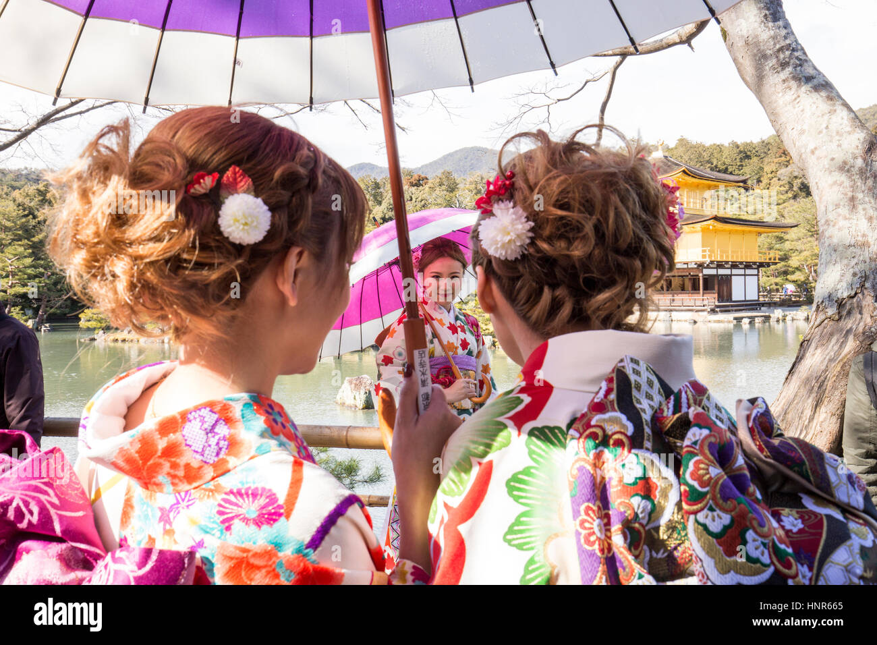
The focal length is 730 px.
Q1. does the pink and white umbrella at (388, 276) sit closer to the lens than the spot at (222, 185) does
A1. no

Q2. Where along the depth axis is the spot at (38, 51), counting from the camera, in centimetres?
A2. around 133.7 centimetres

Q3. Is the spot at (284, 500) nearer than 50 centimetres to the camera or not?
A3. no

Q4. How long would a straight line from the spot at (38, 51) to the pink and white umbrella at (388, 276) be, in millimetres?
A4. around 1290 millimetres

